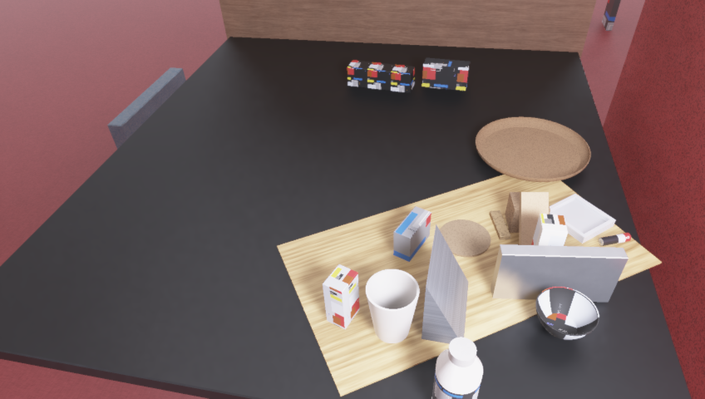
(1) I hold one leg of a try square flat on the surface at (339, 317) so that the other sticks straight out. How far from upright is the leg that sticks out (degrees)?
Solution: approximately 90 degrees
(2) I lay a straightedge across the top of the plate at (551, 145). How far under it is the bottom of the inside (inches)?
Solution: approximately 0.7 inches
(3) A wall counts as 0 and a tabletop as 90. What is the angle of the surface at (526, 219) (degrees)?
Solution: approximately 40 degrees
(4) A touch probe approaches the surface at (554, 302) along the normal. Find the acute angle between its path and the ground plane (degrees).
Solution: approximately 31 degrees
